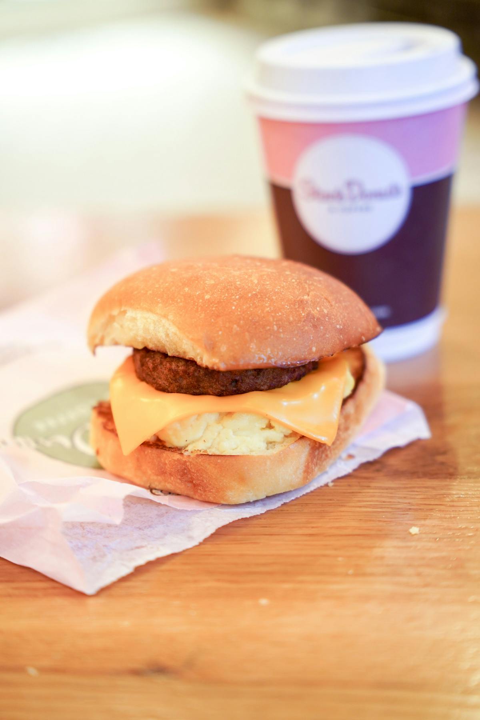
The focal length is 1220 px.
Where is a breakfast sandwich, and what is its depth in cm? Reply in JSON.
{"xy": [233, 377], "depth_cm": 43.0}
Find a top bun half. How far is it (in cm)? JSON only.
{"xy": [233, 312], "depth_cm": 42.3}
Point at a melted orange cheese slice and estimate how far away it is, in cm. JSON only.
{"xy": [276, 403], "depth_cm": 43.2}
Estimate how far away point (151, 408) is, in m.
0.437
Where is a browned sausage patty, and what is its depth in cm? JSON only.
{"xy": [208, 378], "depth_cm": 43.3}
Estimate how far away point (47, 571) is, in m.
0.405
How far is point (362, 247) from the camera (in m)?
0.534
